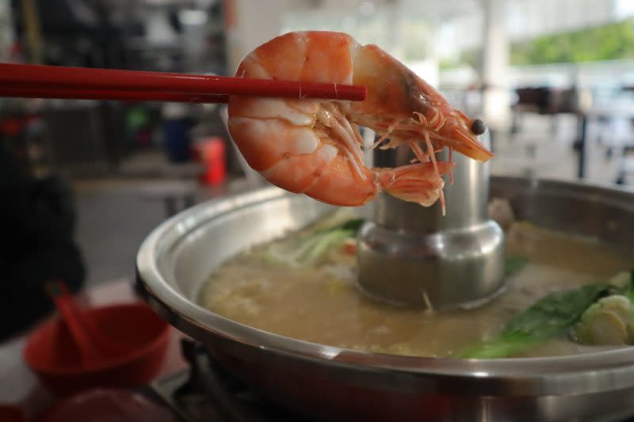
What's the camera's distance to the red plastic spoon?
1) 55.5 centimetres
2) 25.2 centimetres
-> 1
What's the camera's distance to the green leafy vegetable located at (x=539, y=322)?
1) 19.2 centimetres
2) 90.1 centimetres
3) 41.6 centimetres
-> 3
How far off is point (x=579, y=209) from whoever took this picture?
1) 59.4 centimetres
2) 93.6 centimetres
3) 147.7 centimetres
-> 1
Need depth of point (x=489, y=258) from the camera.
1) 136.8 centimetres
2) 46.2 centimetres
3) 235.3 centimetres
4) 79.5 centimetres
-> 2
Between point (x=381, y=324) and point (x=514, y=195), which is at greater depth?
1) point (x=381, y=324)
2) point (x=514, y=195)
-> 2
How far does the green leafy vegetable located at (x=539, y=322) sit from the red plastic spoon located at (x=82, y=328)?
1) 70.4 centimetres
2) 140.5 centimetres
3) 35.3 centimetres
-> 3
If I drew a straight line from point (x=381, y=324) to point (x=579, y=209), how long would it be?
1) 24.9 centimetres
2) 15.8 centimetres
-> 1
